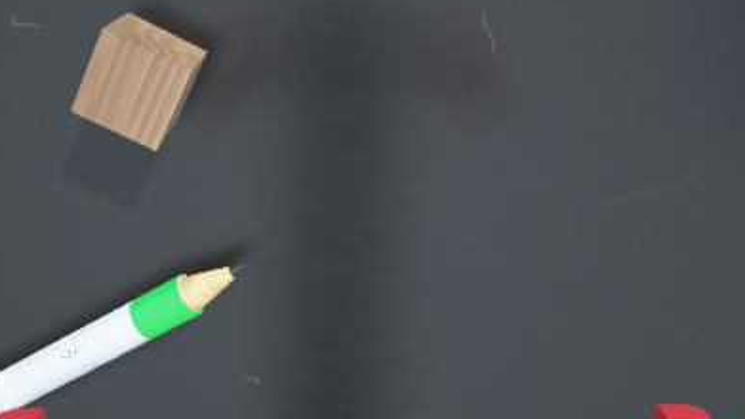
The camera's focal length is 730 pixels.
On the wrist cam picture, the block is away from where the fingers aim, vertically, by 4.0 cm up.
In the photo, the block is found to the left of the gripper.
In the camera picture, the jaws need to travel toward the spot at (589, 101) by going up.
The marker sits 11.7 cm from the gripper's fingertips.
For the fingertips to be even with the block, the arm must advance 7.0 cm.
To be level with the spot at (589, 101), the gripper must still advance 9.3 cm.
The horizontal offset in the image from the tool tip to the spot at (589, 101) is 6.7 cm to the right.
